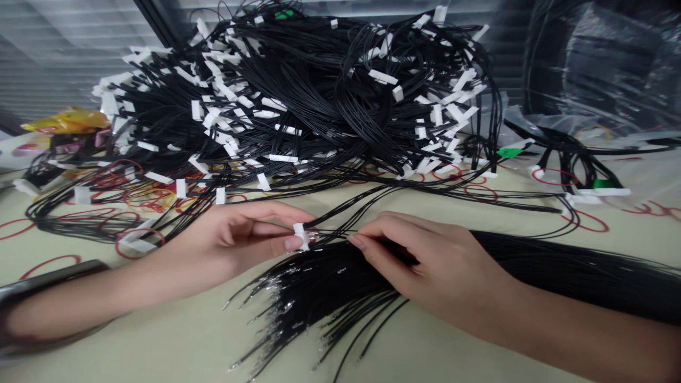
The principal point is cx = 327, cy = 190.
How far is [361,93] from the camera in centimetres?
22.1

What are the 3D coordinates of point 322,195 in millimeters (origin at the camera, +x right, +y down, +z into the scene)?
(-6, 9, 210)

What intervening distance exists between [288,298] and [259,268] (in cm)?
4.3

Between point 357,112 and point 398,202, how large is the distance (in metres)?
0.142

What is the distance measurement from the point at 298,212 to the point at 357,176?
0.114m

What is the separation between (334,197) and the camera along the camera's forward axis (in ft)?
0.678

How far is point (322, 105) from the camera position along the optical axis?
0.667 feet

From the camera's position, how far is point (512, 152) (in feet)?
0.688

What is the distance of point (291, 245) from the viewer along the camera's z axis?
131 mm

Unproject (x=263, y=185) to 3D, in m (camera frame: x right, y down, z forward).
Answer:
(-0.075, -0.007, 0.196)

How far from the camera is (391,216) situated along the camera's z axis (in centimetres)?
11.9

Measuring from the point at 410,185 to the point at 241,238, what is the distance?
197 millimetres

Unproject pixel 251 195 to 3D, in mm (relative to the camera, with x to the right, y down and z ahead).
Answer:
(-96, 9, 211)

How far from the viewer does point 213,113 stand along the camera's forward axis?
0.183 m

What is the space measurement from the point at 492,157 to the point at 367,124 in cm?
19.0

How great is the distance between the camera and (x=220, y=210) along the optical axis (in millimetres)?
115

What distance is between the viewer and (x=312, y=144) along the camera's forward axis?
0.210 m
